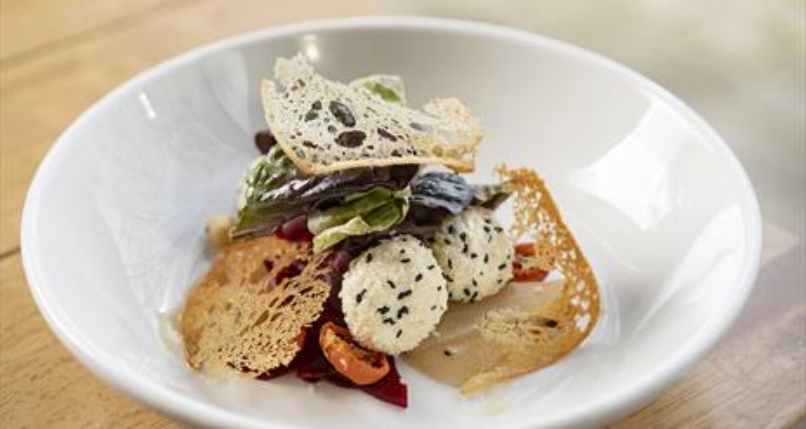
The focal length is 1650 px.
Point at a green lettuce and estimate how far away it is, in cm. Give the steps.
Location: (358, 216)
Edge pixels: (313, 233), (407, 198)
Apparent span = sqrt((407 - 313)^2 + (233 - 198)^2) = 100 px
Real span ≈ 3.2 cm
Distance = focal length * real span / apparent span = 1650 * 3.2 / 100 = 52.8 cm
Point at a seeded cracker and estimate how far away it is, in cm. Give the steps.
Location: (553, 318)
Edge pixels: (530, 370), (542, 181)
Apparent span = sqrt((542 - 530)^2 + (370 - 181)^2) = 189 px
Real span ≈ 6.4 cm
Distance = focal length * real span / apparent span = 1650 * 6.4 / 189 = 55.9 cm
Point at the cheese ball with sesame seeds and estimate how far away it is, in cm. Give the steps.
Location: (393, 296)
Edge pixels: (374, 349), (416, 238)
Apparent span = sqrt((416 - 374)^2 + (349 - 238)^2) = 119 px
Real span ≈ 3.8 cm
Distance = focal length * real span / apparent span = 1650 * 3.8 / 119 = 52.7 cm
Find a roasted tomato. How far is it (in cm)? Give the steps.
Location: (351, 356)
Edge pixels: (320, 330), (383, 377)
Apparent span = sqrt((383 - 320)^2 + (377 - 330)^2) = 79 px
Real span ≈ 2.5 cm
Distance = focal length * real span / apparent span = 1650 * 2.5 / 79 = 52.2 cm
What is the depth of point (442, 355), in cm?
54.5
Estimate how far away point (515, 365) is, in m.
0.54
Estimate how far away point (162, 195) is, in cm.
60.5
